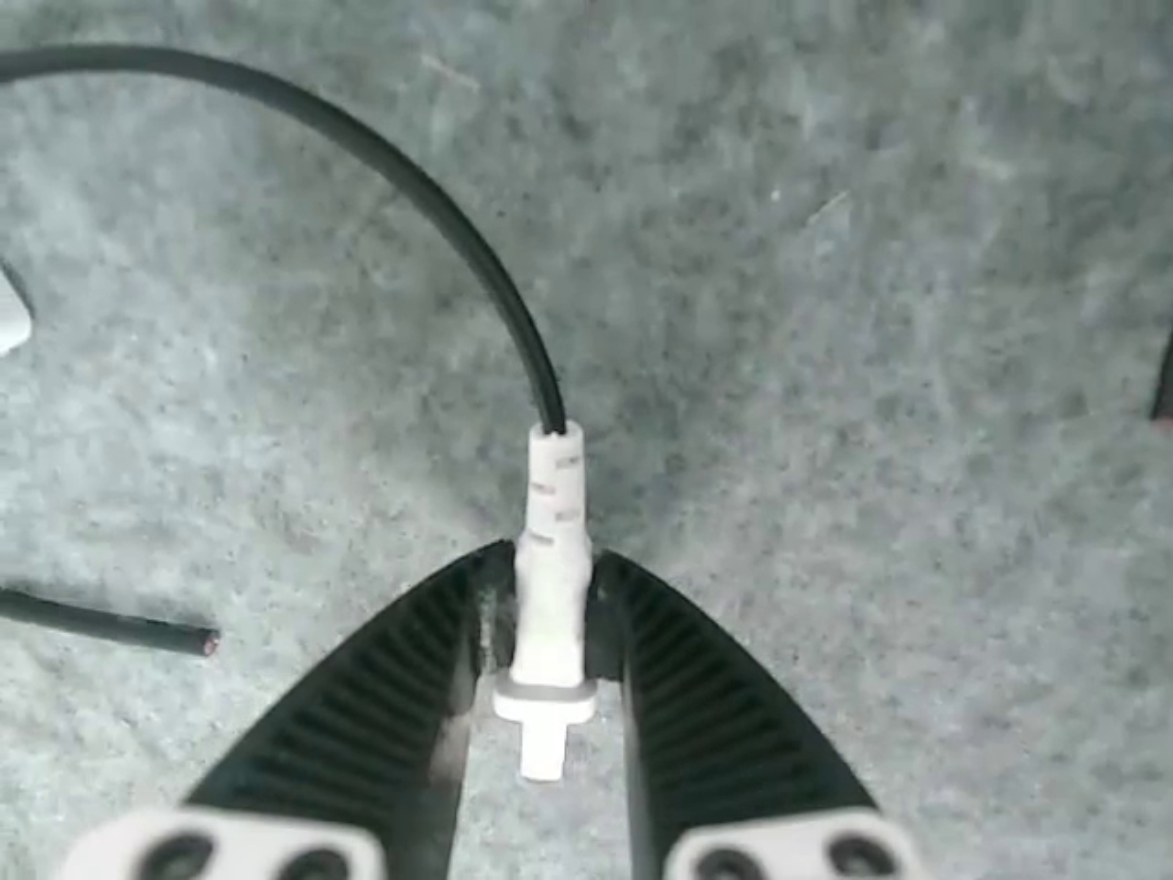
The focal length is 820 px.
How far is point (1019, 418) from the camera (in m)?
0.111
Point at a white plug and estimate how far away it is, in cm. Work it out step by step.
Location: (543, 692)
Endpoints: (544, 433), (544, 780)
Apparent span = 780 - 433 = 347 px
True span ≈ 5.3 cm
Distance from the camera = focal length * true span / apparent span = 820 * 5.3 / 347 = 12.5 cm
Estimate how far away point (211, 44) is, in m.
0.107
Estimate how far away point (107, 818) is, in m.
0.169
